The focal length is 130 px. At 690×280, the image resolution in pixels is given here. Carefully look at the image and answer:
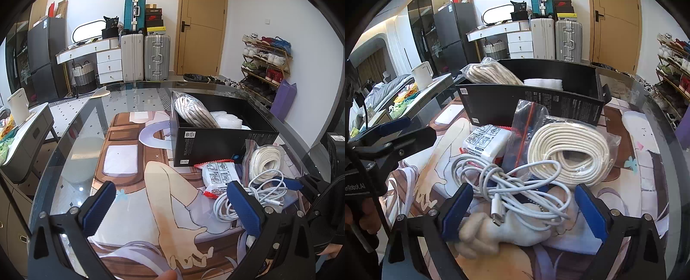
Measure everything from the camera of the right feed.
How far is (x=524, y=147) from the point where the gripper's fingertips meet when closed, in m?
0.038

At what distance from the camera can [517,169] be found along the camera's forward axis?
0.426ft

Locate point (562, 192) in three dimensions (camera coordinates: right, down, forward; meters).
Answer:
(0.038, 0.043, 0.123)

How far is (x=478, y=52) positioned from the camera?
166.7 cm

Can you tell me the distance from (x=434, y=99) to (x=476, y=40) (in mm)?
2052

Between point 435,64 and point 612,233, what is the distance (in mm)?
3132

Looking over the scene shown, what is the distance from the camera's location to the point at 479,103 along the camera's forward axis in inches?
6.04

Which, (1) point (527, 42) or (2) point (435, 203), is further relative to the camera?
(1) point (527, 42)

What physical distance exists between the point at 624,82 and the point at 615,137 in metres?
0.430

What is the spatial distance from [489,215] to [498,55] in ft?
6.900

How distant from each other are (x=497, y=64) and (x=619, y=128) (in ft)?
0.699

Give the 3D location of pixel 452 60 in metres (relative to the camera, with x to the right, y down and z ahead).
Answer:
(-1.267, -1.555, 1.684)

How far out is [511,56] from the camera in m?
1.571

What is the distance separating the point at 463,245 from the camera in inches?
2.76

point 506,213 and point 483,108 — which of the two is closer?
point 506,213

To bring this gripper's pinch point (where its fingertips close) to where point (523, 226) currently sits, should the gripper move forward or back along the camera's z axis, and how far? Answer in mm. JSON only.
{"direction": "back", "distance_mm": 45}

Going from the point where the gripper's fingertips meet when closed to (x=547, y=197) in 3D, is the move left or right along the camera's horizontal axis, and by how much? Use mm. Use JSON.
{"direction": "right", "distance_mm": 19}

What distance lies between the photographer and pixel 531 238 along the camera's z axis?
8.1cm

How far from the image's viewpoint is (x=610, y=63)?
1.522 metres

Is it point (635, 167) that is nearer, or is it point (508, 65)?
point (635, 167)

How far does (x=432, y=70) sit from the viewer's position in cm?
196.0

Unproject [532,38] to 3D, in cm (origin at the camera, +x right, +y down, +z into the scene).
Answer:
(10.5, -143.7, 127.3)

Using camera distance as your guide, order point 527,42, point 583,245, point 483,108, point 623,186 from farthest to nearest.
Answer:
1. point 527,42
2. point 483,108
3. point 623,186
4. point 583,245

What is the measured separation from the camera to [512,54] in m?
1.531

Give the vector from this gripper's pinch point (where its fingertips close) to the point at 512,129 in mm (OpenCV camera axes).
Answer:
(-13, -56, 3)

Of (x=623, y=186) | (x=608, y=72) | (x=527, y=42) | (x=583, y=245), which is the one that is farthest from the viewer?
(x=527, y=42)

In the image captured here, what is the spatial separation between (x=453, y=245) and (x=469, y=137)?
0.389 ft
